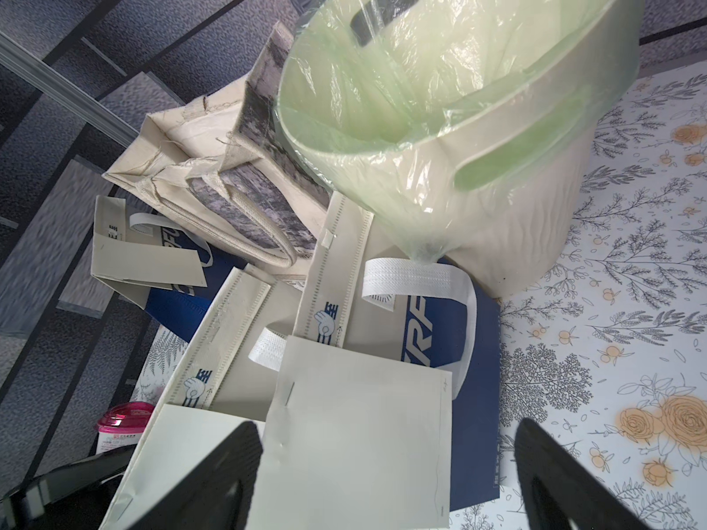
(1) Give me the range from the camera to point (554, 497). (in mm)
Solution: 69mm
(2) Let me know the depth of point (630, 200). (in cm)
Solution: 34.6cm
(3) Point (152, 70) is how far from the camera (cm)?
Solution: 63.3cm
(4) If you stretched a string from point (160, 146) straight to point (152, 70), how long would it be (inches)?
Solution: 10.3in
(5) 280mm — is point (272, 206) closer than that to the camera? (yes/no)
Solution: No
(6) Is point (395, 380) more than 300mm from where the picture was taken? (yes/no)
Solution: No
